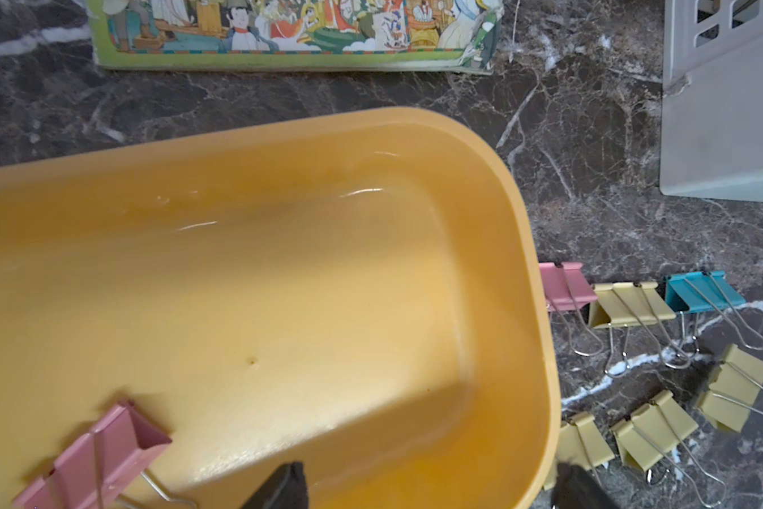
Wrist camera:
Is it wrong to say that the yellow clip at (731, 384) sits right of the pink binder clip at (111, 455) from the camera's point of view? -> no
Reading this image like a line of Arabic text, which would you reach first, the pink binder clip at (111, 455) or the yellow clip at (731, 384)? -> the yellow clip
